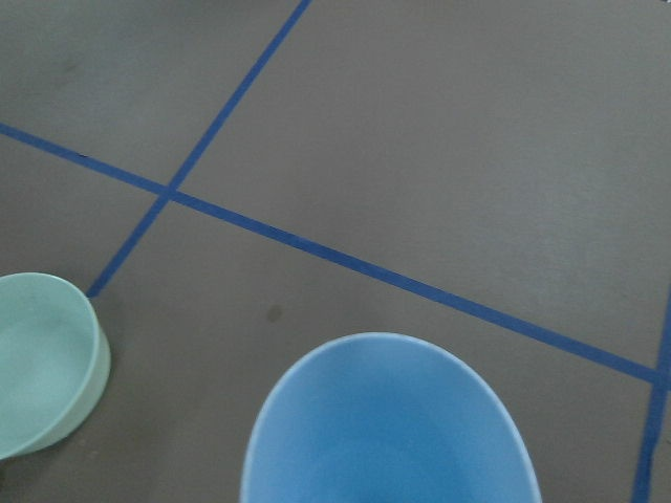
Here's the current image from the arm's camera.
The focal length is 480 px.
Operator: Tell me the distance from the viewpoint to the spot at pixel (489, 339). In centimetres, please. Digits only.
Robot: 33.4
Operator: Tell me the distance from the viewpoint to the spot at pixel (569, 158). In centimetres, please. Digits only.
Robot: 40.3
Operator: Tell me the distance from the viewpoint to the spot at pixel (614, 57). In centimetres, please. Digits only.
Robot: 45.7
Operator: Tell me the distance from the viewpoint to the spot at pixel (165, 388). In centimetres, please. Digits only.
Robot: 32.9
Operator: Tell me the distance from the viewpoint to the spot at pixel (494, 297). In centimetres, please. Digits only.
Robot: 34.8
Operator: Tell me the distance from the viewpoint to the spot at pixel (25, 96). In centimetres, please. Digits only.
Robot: 47.2
